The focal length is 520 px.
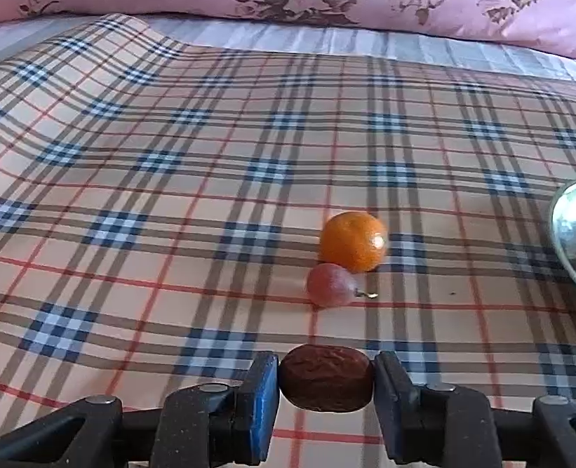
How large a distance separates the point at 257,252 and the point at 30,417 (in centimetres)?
18.0

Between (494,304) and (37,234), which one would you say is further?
(37,234)

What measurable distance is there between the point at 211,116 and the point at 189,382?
33.4 centimetres

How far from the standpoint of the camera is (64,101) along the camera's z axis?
51.0 centimetres

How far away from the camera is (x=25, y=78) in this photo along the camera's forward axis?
494 mm

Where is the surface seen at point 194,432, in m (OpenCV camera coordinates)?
(-0.016, 0.034, 0.084)

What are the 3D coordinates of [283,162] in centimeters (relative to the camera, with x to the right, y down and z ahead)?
(-0.4, -6.2, 44.9)

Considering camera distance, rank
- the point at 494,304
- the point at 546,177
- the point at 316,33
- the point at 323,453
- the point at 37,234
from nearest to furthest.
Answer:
1. the point at 323,453
2. the point at 494,304
3. the point at 37,234
4. the point at 546,177
5. the point at 316,33

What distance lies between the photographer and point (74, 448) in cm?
7.6

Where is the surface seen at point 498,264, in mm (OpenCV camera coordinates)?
(142, 21, 334)

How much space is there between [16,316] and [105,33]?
480 mm

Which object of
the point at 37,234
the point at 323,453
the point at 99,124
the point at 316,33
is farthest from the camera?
the point at 316,33

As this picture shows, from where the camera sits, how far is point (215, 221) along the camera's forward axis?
1.229ft

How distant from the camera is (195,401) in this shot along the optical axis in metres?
0.10

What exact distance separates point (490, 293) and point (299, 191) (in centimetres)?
16.8

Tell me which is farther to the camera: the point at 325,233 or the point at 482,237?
the point at 482,237

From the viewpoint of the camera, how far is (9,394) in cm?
24.5

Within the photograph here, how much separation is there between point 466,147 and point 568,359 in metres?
0.25

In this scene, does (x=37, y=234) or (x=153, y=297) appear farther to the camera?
(x=37, y=234)

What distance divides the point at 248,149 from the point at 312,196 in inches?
3.81

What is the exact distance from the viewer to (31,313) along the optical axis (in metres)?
0.30

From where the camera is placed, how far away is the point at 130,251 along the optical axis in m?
0.35

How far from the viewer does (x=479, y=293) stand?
31.3cm
